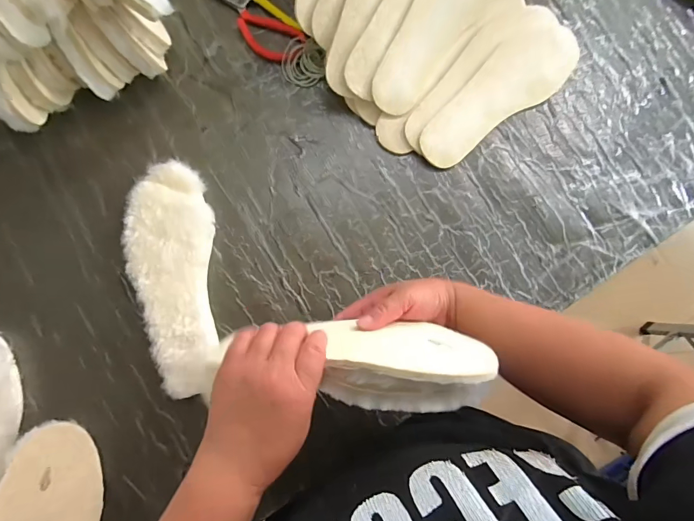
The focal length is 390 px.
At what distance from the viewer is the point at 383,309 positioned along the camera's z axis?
0.37 metres

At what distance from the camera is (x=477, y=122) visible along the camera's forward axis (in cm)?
52.5

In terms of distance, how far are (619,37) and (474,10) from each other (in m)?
0.22

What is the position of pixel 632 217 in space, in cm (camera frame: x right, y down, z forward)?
(38.3, -5.7, 51.9)

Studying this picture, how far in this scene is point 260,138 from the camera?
0.52 metres

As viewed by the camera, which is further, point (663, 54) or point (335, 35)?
point (663, 54)

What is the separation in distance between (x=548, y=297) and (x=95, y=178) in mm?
596

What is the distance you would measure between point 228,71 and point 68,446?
0.49 m

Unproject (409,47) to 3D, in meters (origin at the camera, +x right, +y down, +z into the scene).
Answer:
(0.080, -0.269, 0.498)

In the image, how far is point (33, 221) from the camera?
1.593ft

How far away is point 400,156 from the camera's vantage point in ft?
1.71

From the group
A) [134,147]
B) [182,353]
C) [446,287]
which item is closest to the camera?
[446,287]

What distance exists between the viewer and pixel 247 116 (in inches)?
20.49

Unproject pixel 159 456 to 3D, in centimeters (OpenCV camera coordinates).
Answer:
(-22.0, 23.0, 45.8)

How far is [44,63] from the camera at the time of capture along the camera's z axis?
0.44 m

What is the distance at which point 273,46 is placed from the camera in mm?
532

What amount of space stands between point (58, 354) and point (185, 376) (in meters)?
0.16

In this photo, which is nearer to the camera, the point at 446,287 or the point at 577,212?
the point at 446,287

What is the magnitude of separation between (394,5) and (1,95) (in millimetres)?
451

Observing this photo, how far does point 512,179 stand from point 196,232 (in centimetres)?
41.4

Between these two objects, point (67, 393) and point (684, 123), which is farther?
point (684, 123)

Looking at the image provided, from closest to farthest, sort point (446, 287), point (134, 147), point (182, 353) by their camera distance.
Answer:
point (446, 287)
point (182, 353)
point (134, 147)

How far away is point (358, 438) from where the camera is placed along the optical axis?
0.47 m
